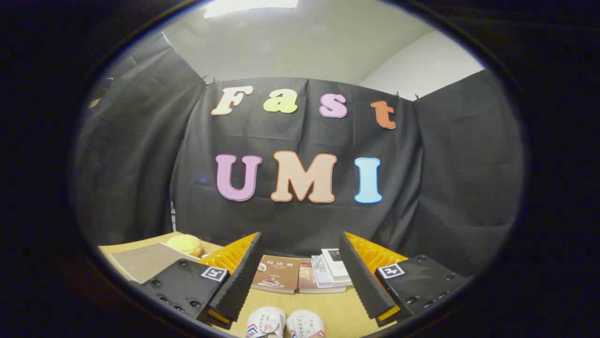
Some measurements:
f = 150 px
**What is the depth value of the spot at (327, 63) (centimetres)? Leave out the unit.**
194.1

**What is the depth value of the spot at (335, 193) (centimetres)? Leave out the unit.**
87.0

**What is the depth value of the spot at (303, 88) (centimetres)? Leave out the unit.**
102.2

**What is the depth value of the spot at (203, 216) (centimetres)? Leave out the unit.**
81.7

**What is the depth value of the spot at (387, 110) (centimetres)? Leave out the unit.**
99.0

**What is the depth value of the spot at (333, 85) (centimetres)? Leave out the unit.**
103.5

